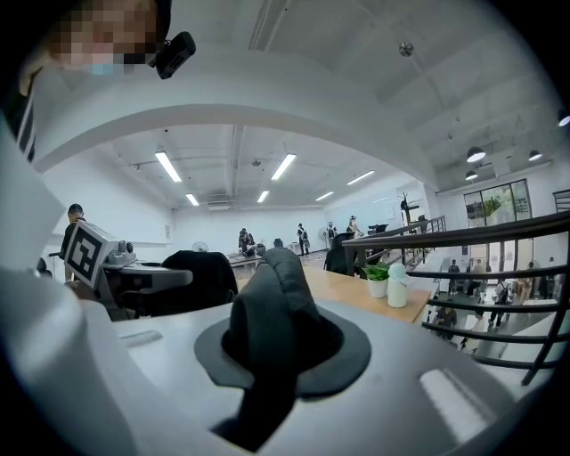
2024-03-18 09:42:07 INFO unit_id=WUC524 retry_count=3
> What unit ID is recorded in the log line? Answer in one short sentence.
The unit ID recorded is WUC524.
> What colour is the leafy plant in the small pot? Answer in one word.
Green
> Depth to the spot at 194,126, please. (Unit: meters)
2.05
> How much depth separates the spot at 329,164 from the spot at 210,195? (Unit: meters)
0.74
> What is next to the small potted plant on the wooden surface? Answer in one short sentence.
A pale bottle-shaped container is next to the potted plant.
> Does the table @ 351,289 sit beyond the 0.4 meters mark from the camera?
yes
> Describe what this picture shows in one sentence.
A wide-angle view of a bright indoor space with a dark gripper-like part in the foreground, a wooden surface, metal railings and several people in the background.
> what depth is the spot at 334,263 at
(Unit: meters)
1.40
